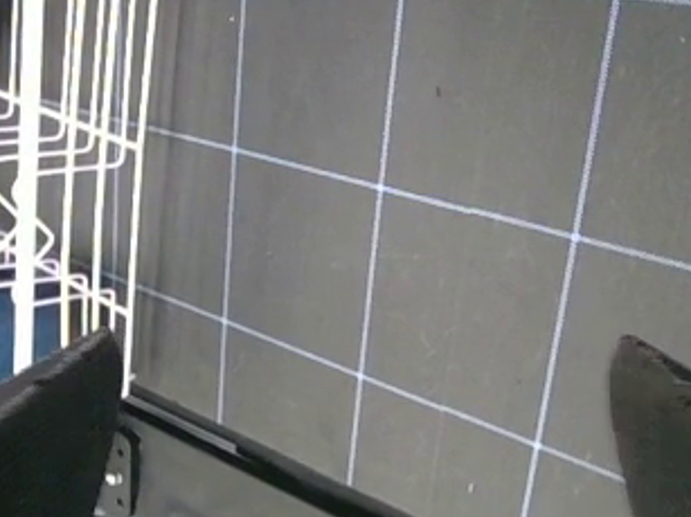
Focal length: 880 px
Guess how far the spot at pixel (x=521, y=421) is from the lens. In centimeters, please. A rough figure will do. Approx. 44 cm
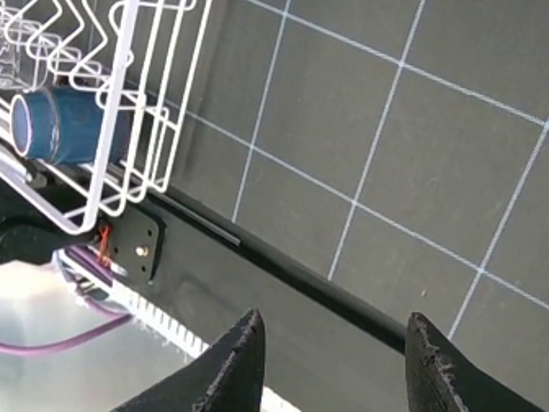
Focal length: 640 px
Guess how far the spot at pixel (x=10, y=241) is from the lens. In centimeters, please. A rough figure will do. Approx. 56 cm
